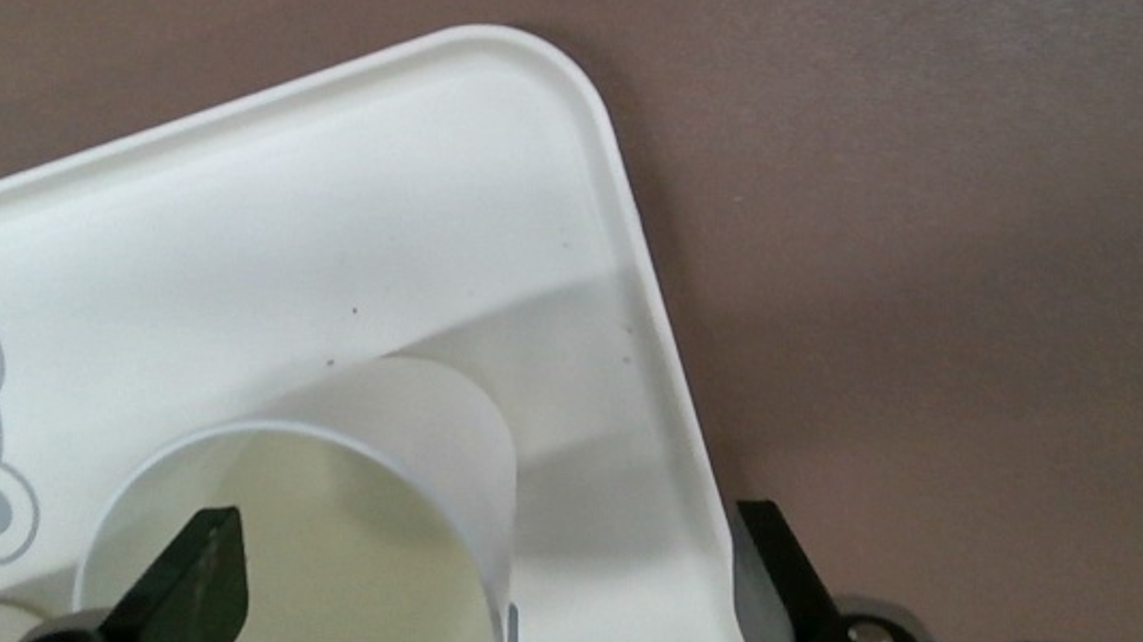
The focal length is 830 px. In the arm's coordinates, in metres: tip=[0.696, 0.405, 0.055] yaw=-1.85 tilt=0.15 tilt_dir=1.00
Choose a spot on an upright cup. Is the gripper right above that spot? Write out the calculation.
Upright cup: at (315, 559)
Going straight down, the gripper lands at: (489, 518)
Offset right in the picture ≈ -0.051 m
Offset up in the picture ≈ -0.027 m
Picture right, in the arm's axes = (cos(yaw), sin(yaw)) = (cos(-1.85), sin(-1.85)) = (-0.276, -0.961)
Picture up, in the arm's axes = (-sin(yaw), cos(yaw)) = (0.961, -0.276)
Move = offset right × picture right + offset up × picture up = -0.051 × (-0.276, -0.961) + (-0.027) × (0.961, -0.276) = (-0.012, 0.056) m
Target = tip + move = (0.696, 0.405) + (-0.012, 0.056) = (0.684, 0.461) m
Length of the move = √((-0.012)² + 0.056²) = 0.057 m
Lined up (within 0.02 m)? 0.057 ≥ 0.02, so no
